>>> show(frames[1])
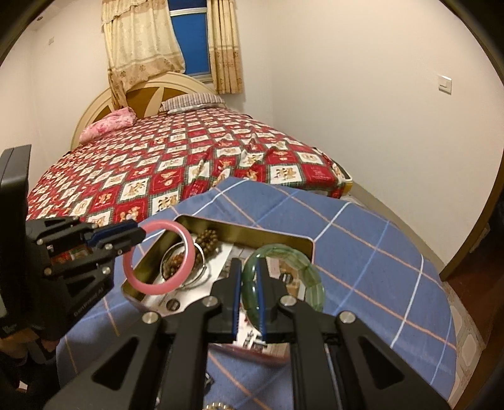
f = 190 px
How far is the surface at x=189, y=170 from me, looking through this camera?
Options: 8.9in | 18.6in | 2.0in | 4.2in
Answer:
18.6in
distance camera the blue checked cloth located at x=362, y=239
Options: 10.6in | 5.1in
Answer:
10.6in
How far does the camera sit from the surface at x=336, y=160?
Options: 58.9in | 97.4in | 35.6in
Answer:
58.9in
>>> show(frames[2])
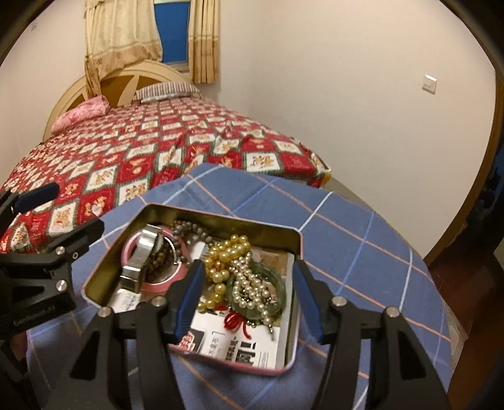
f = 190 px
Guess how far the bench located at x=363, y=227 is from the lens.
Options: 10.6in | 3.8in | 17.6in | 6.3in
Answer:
10.6in
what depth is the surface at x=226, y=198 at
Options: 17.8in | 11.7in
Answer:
11.7in
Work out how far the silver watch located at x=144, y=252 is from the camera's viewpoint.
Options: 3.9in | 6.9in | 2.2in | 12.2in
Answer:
6.9in
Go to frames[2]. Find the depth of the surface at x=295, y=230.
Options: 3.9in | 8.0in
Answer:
8.0in
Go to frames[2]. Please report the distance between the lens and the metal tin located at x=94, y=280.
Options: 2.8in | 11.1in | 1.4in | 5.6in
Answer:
5.6in
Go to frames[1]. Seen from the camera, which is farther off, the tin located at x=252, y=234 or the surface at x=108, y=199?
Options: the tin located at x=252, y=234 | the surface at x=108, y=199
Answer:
the surface at x=108, y=199
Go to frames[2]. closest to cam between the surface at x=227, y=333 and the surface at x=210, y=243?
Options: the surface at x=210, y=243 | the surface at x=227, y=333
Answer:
the surface at x=227, y=333
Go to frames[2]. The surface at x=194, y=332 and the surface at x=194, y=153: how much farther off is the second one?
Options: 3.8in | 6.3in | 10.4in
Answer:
10.4in
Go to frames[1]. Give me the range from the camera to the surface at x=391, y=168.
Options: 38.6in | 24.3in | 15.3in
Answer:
38.6in
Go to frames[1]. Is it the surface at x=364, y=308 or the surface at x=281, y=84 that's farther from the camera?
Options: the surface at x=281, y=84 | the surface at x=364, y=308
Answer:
the surface at x=281, y=84
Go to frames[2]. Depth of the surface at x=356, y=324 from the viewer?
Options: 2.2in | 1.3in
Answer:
2.2in
